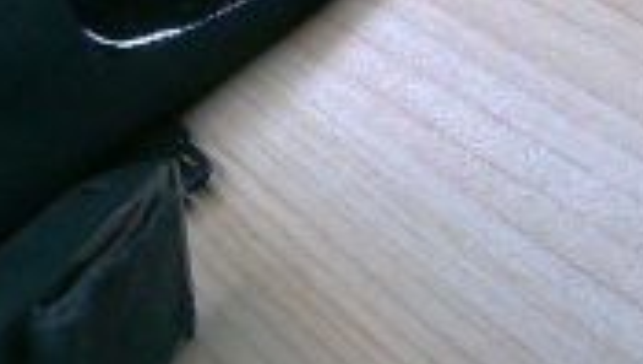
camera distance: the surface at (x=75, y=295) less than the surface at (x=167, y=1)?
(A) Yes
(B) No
A
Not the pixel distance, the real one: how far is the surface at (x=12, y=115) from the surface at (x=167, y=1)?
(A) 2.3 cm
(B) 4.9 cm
A
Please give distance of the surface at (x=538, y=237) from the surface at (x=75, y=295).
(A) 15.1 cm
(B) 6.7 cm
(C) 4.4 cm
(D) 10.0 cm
B
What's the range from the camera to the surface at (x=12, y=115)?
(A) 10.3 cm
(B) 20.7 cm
A
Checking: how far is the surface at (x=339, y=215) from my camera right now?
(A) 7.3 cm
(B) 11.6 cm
B
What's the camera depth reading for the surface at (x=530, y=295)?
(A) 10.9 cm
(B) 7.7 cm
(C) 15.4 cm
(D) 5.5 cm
A
